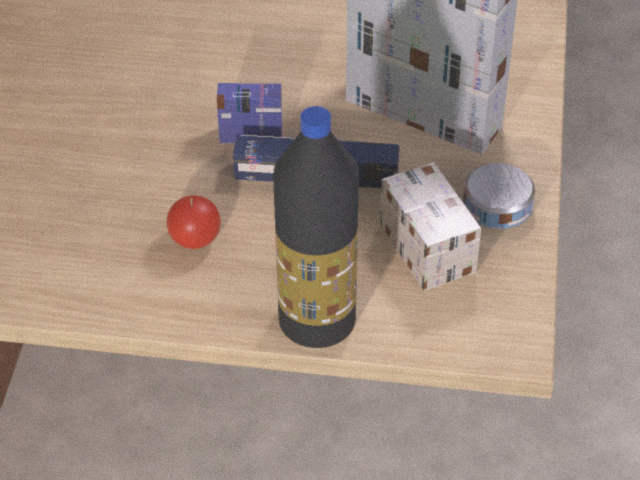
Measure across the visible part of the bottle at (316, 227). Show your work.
Real size ≈ 8.5 cm
Edges: (275, 227), (357, 227)
Size in pixels = 357 - 275 = 82 px
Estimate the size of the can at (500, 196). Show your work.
Real size ≈ 8.4 cm
Edges: (463, 196), (534, 196)
Size in pixels = 534 - 463 = 71 px
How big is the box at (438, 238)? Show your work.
Real size ≈ 14.2 cm
Edges: (397, 174), (463, 276)
Size in pixels = √((463 - 397)² + (276 - 174)²) = 121 px
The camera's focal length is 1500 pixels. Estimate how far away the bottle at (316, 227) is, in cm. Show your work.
Depth = focal length × real size / size in pixels = 1500 × 8.5 / 82 = 155.5 cm
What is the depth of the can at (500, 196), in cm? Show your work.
Depth = focal length × real size / size in pixels = 1500 × 8.4 / 71 = 177.5 cm
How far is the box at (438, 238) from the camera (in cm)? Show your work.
Depth = focal length × real size / size in pixels = 1500 × 14.2 / 121 = 176.0 cm
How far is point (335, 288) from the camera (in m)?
1.602
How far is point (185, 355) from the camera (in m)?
1.688
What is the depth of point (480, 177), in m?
1.801
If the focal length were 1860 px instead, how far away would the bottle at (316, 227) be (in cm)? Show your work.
Depth = focal length × real size / size in pixels = 1860 × 8.5 / 82 = 192.8 cm
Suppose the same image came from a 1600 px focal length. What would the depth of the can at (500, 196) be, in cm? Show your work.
Depth = focal length × real size / size in pixels = 1600 × 8.4 / 71 = 189.3 cm
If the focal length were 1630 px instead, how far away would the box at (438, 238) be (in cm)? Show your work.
Depth = focal length × real size / size in pixels = 1630 × 14.2 / 121 = 191.3 cm
